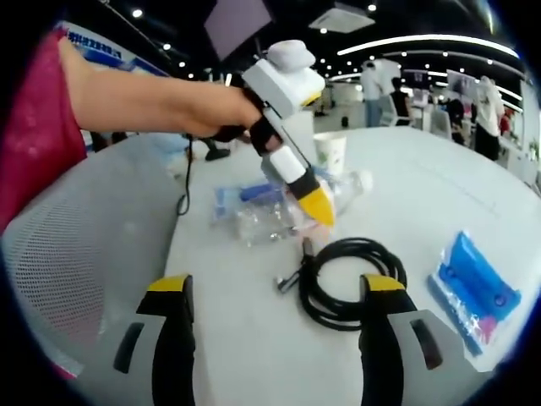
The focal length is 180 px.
i need the depth for the white table located at (245,338)
Measure in cm.
Answer: ~11.9 cm
i need the depth for point (199,111)
Measure in cm.
Answer: ~14.3 cm
i need the depth for point (210,342)
Measure in cm.
Answer: ~11.5 cm
i need the depth for point (372,68)
Measure in cm.
Answer: ~237.6 cm
i need the depth for point (410,215)
Measure in cm.
Answer: ~21.5 cm
i need the depth for point (354,145)
Measure in cm.
Answer: ~54.8 cm
